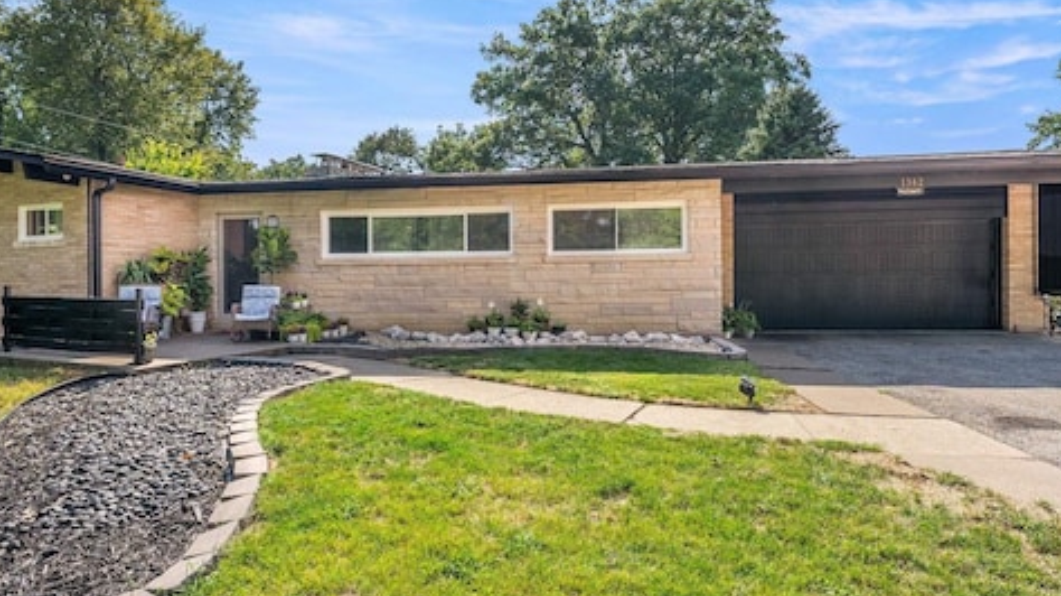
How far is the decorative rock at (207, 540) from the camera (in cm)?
308.6
